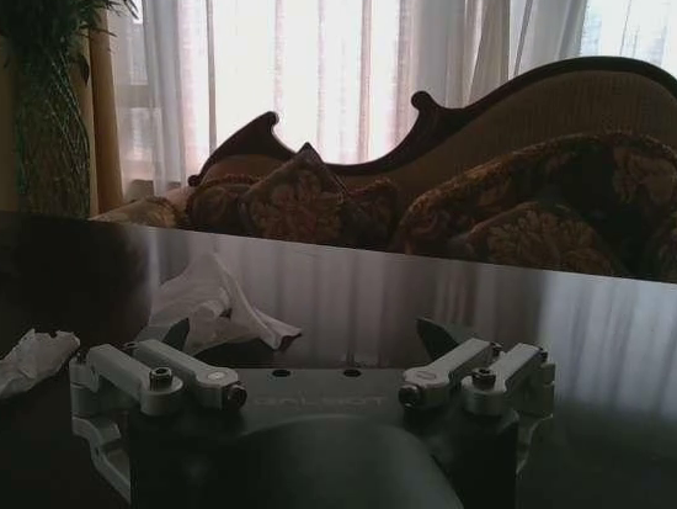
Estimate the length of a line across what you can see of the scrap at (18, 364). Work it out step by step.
Real size ≈ 2.4 cm
Opposite edges: (10, 352), (33, 387)
Apparent size = sqrt((33 - 10)^2 + (387 - 352)^2) = 42 px
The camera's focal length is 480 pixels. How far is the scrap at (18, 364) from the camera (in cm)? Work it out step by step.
Depth = focal length * real size / apparent size = 480 * 2.4 / 42 = 27.4 cm
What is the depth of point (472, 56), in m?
2.081
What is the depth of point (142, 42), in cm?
261.2
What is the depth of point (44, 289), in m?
0.410
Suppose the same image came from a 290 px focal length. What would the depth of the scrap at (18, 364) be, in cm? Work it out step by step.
Depth = focal length * real size / apparent size = 290 * 2.4 / 42 = 16.6 cm
